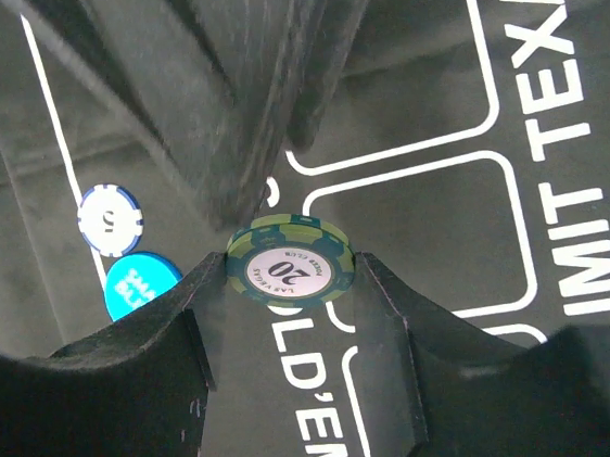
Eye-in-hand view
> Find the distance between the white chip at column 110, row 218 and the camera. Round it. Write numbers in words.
Ten inches.
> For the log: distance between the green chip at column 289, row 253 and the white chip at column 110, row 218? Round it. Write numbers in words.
Six inches.
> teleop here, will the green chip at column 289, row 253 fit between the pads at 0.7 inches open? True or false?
False.
